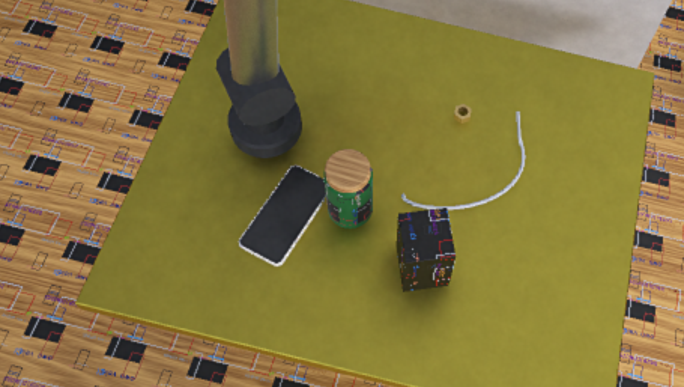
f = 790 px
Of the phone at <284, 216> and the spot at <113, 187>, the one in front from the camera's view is the phone at <284, 216>.
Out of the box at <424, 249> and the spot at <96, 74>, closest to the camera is the box at <424, 249>.
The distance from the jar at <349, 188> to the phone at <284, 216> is 16 cm.
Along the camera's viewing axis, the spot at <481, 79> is 128 cm out.
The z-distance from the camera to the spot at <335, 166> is 107 cm.
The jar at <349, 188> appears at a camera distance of 106 cm.
